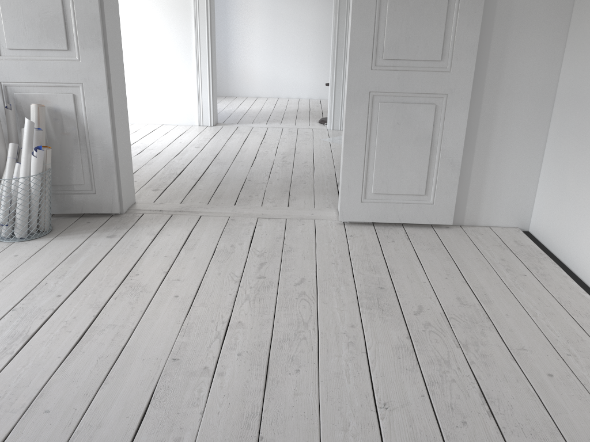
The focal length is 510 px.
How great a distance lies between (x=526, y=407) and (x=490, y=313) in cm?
56

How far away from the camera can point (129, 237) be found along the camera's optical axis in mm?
2754

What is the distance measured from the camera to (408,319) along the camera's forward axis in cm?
204

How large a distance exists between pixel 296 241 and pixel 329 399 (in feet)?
4.14

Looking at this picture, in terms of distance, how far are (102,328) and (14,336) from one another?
30cm

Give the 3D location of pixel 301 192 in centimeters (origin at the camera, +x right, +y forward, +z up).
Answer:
(5, 359, 19)

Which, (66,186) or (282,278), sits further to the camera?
(66,186)

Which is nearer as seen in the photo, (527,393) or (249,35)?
(527,393)

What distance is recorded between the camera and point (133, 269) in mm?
2401

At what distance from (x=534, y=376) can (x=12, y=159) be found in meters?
2.60

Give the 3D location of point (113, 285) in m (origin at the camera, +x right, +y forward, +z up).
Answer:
(-0.80, 2.25, -0.29)

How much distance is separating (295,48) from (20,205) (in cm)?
639

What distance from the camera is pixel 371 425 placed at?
1.48m

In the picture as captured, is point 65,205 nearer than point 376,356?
No

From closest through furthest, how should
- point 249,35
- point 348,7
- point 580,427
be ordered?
point 580,427
point 348,7
point 249,35

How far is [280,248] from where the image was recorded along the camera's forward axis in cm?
267

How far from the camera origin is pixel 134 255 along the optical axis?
8.34 ft

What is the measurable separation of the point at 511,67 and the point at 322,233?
1356 mm

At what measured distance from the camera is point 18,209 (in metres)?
2.64

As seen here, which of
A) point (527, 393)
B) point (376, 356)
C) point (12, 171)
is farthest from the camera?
point (12, 171)

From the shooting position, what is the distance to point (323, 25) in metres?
8.12

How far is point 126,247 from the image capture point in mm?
2632

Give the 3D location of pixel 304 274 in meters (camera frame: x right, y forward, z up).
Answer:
(0.04, 2.39, -0.26)
